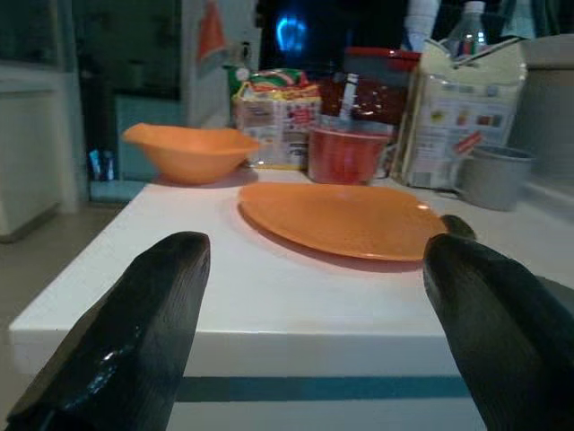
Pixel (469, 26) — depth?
60.1 centimeters.
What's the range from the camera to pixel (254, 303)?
25.1 centimeters.
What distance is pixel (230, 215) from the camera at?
40.0 centimeters.
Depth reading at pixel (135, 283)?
7.1 centimeters.
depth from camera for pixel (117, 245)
30.9 centimeters.
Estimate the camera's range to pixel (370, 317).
24.9 centimeters.
